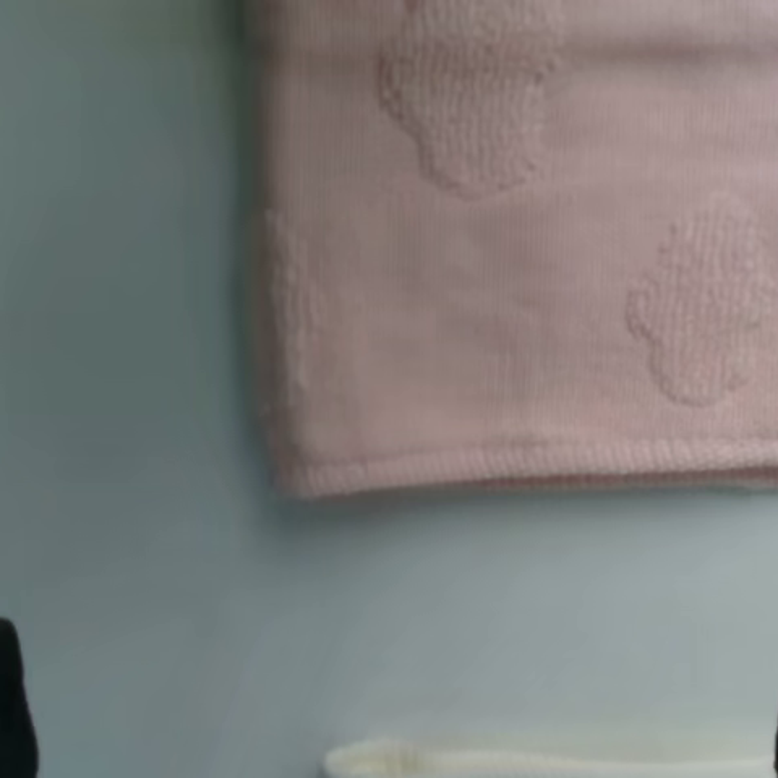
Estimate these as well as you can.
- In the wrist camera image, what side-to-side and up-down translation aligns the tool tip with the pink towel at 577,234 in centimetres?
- Right 3.5 cm / up 3.2 cm
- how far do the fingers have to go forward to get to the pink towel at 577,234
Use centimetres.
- 8.4 cm
